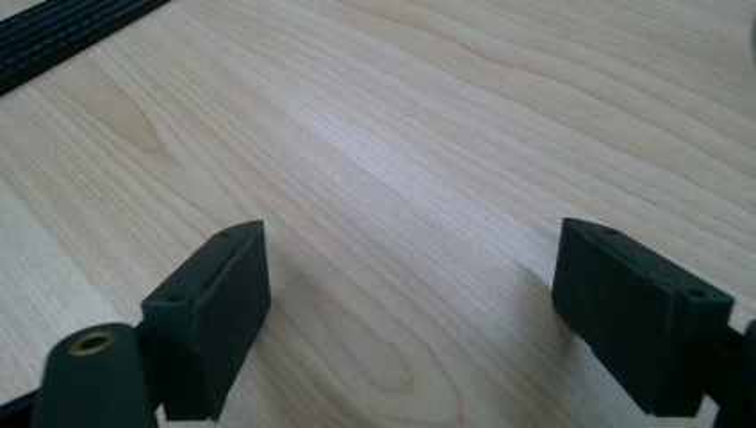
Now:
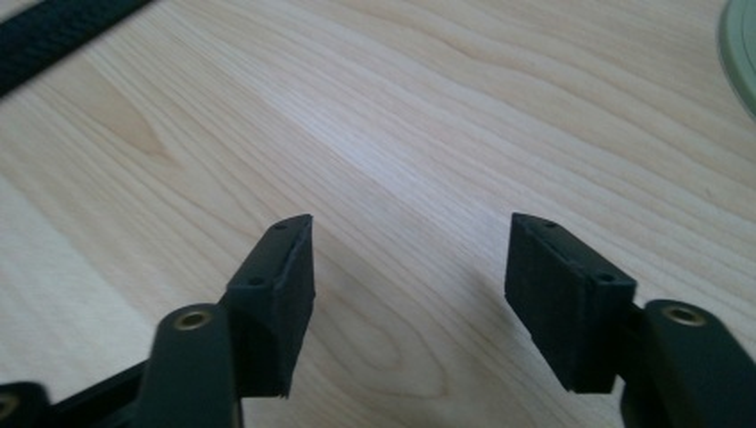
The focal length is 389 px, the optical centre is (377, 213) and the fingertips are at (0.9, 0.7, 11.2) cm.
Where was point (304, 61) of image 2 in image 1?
[314, 62]
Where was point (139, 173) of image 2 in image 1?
[137, 172]
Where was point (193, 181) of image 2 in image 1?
[192, 180]
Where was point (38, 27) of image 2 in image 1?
[49, 27]
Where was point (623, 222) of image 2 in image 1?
[657, 233]
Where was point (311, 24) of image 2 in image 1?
[322, 26]
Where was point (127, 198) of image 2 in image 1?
[122, 197]
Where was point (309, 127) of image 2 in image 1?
[317, 128]
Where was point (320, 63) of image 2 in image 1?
[330, 64]
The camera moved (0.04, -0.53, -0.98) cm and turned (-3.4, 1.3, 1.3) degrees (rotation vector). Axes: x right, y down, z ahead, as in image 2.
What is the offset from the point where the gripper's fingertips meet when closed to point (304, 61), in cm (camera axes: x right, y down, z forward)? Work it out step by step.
Same point in image 1: (314, 62)
Lens distortion: small
Without the rotation = (314, 62) rotated by (3.4, -1.3, -1.3) degrees = (299, 36)
Shift in y = 36 - 61 = -25 px
Pixels from centre = 36 - 213 = -177 px
Depth = (focal length * move down - pixels from centre * move ahead) / shift = (389 * (-0.53) - (-177) * (-0.98)) / (-25) = (-206.17 - 173.46) / (-25) = -379.63 / (-25) = 15.2 cm
Right of the camera = (x - centre x) * depth / focal length = (304 - 377) * 15.2 / 389 = -2.9 cm
Down from the camera = (y - centre y) * depth / focal length = (61 - 213) * 15.2 / 389 = -5.9 cm
From the fingertips = (right, down, depth) - fingertips = (-2.9, -5.9, 15.2) - (0.9, 0.7, 11.2) = (-3.8, -6.6, 4.0) cm
Between the fingers? no
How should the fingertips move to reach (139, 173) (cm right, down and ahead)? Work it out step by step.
Same point in image 1: (137, 172)
Lens distortion: small
Without the rotation = (137, 172) rotated by (3.4, -1.3, -1.3) degrees = (122, 153)
Shift in y = 153 - 173 = -20 px
Pixels from centre = 153 - 213 = -60 px
Depth = (focal length * move down - pixels from centre * move ahead) / shift = (389 * (-0.53) - (-60) * (-0.98)) / (-20) = (-206.17 - 58.8) / (-20) = -264.97 / (-20) = 13.2 cm
Right of the camera = (x - centre x) * depth / focal length = (139 - 377) * 13.2 / 389 = -8.1 cm
Down from the camera = (y - centre y) * depth / focal length = (173 - 213) * 13.2 / 389 = -1.4 cm
From the fingertips = (right, down, depth) - fingertips = (-8.1, -1.4, 13.2) - (0.9, 0.7, 11.2) = (-9.0, -2.1, 2.0) cm
Between the fingers? no
